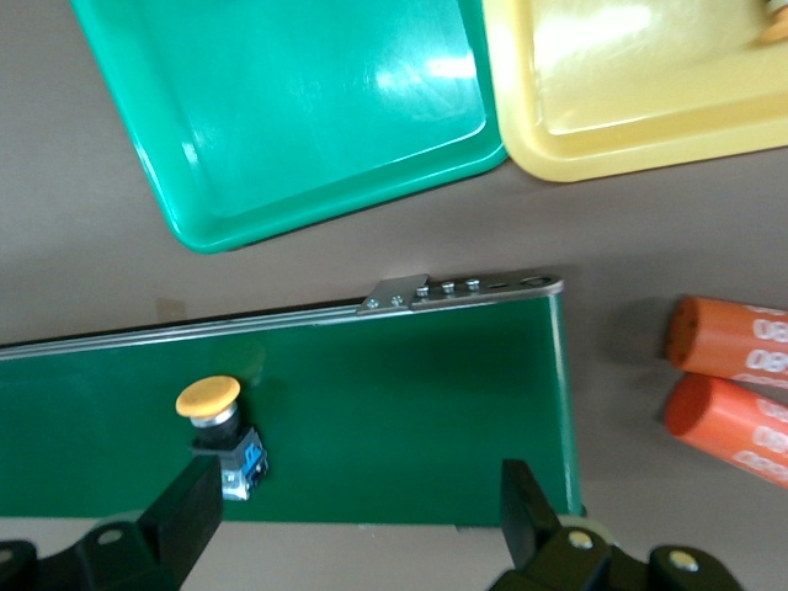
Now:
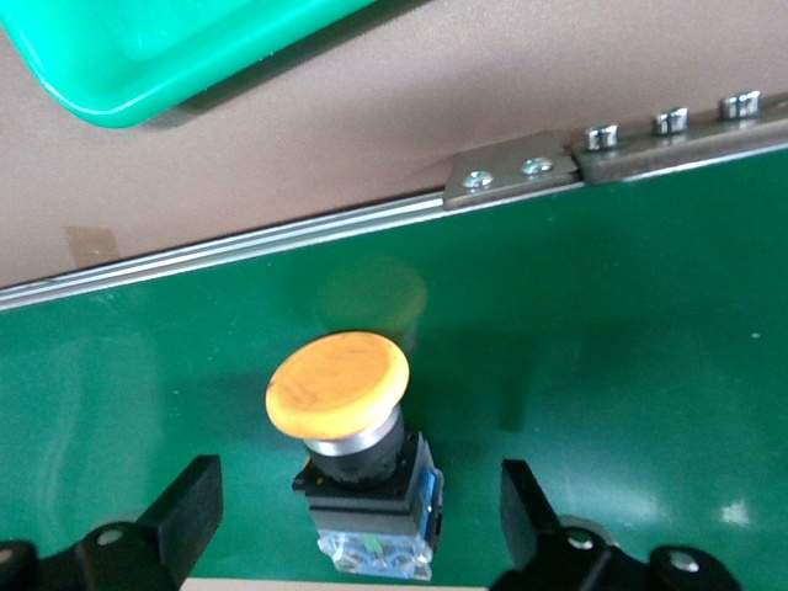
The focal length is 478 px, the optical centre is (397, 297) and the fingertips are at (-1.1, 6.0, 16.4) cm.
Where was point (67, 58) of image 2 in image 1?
[184, 215]
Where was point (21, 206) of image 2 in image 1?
[133, 283]
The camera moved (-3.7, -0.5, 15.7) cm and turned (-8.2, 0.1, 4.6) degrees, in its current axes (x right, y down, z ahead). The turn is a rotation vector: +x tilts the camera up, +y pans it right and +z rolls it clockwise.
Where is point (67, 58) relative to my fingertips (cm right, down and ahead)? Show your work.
In image 1: (184, 215)
Lens distortion: small
Without the rotation = (184, 215) rotated by (8.2, -0.1, -4.6) degrees = (167, 161)
Shift in y = 161 − 58 = 103 px
Pixels from centre = 161 − 297 = -136 px
Depth = (focal length × move down − pixels from centre × move ahead) / shift = (478 × (-0.5) − (-136) × 15.7) / 103 = (-239 − (-2135.2)) / 103 = 1896.2 / 103 = 18.4 cm
Right of the camera ≈ -12.9 cm
Down from the camera ≈ -9.3 cm
Offset = (right, down, depth) − fingertips = (-12.9, -9.3, 18.4) − (-1.1, 6.0, 16.4) = (-11.8, -15.3, 2.0) cm
Is that point where the fingertips would close? no
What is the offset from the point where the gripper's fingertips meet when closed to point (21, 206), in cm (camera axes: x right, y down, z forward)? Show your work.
In image 1: (133, 283)
Lens distortion: small
Without the rotation = (133, 283) rotated by (8.2, -0.1, -4.6) degrees = (126, 236)
Shift in x = 126 − 21 = 105 px
Pixels from centre = 126 − 397 = -271 px
Depth = (focal length × move right − pixels from centre × move ahead) / shift = (478 × (-3.7) − (-271) × 15.7) / 105 = (-1768.6 − (-4254.7)) / 105 = 2486.1 / 105 = 23.7 cm
Right of the camera ≈ -18.9 cm
Down from the camera ≈ -4.6 cm
Offset = (right, down, depth) − fingertips = (-18.9, -4.6, 23.7) − (-1.1, 6.0, 16.4) = (-17.8, -10.6, 7.3) cm
Is that point where the fingertips would close? no
